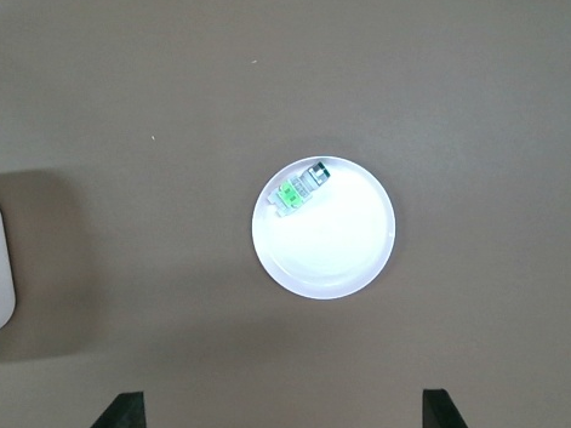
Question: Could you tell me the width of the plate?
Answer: Looks like 18.4 cm.

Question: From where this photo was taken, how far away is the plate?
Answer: Roughly 62.2 cm.

